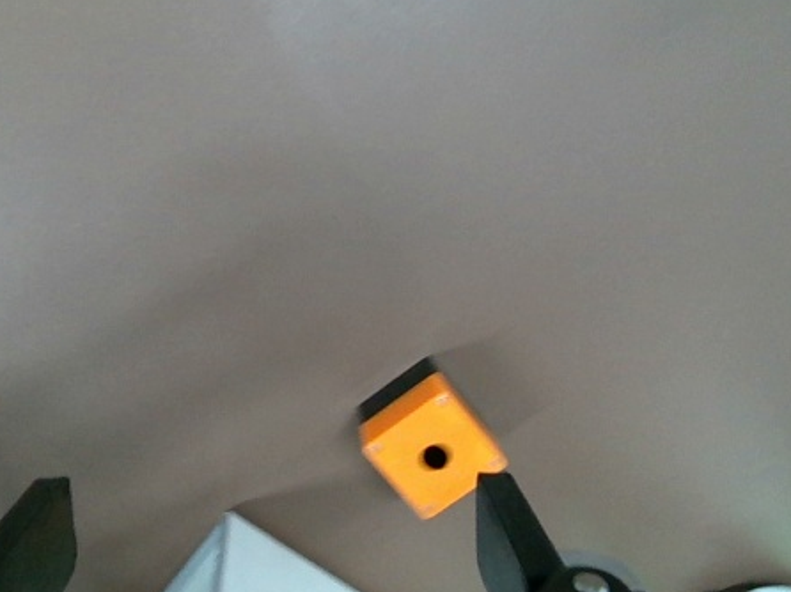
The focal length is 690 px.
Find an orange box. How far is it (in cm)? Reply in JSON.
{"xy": [424, 440], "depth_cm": 48.8}
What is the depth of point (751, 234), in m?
0.52
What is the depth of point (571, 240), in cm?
51.9
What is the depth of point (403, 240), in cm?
51.7
